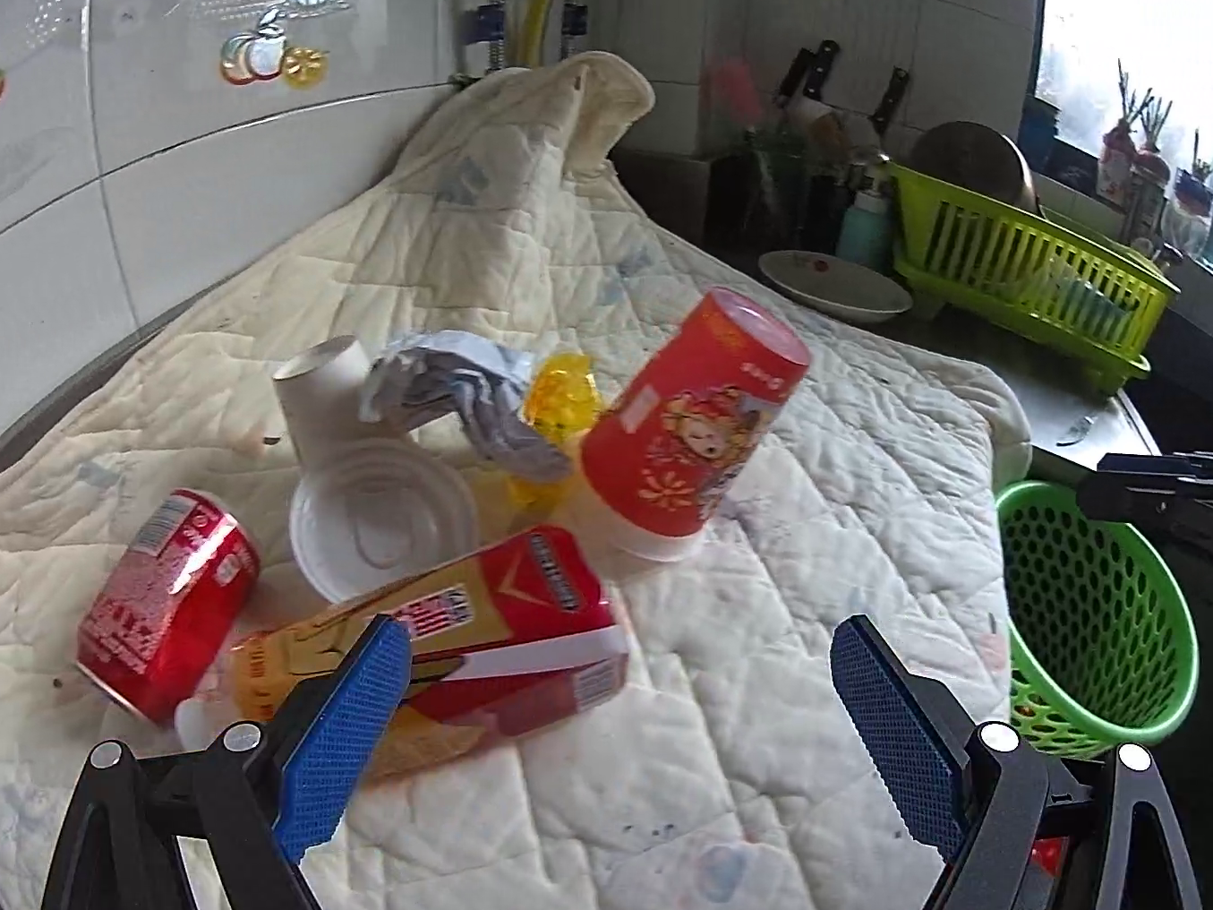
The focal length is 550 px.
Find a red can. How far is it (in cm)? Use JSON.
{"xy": [669, 450], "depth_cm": 24.1}
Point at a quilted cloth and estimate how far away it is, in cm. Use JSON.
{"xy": [688, 862], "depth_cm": 16.8}
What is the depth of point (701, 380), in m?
0.227
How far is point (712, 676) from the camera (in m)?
0.232
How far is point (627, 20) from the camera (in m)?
0.562
